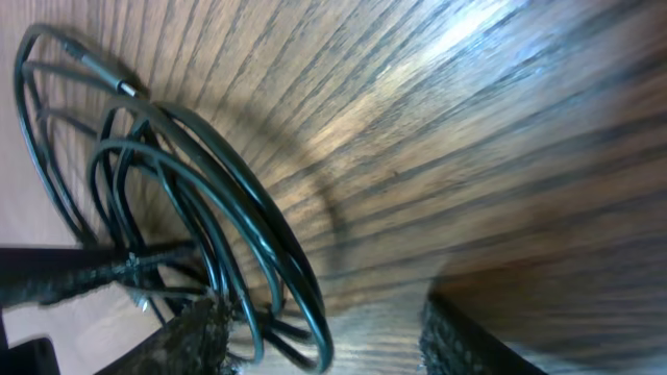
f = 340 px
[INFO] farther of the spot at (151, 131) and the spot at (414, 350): spot at (151, 131)
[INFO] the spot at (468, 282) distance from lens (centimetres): 8.7
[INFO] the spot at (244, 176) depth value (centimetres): 9.7
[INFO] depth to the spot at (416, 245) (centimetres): 9.2
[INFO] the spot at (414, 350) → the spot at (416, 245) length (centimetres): 4.1
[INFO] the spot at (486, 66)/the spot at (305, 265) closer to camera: spot at (486, 66)
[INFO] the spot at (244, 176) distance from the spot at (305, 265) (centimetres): 3.2
